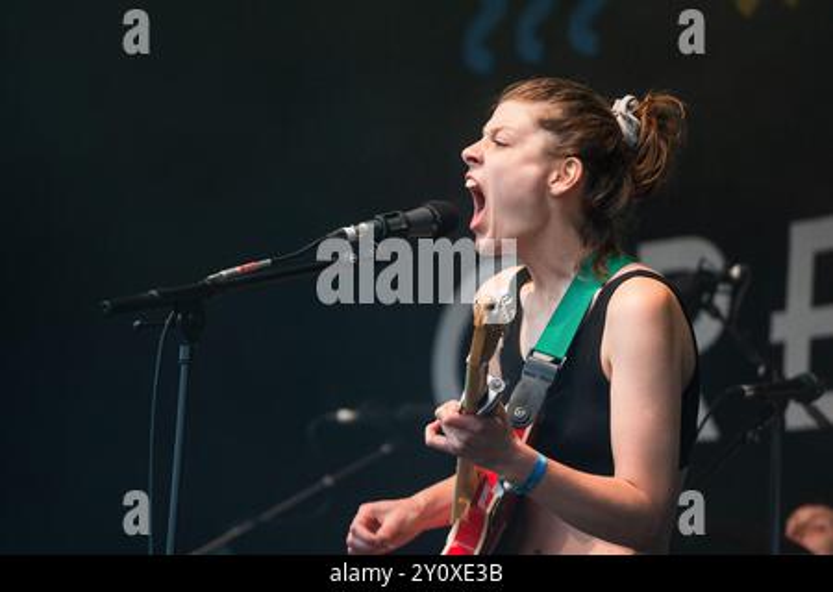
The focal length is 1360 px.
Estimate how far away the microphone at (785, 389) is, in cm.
442.6
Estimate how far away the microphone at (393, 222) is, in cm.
299.8
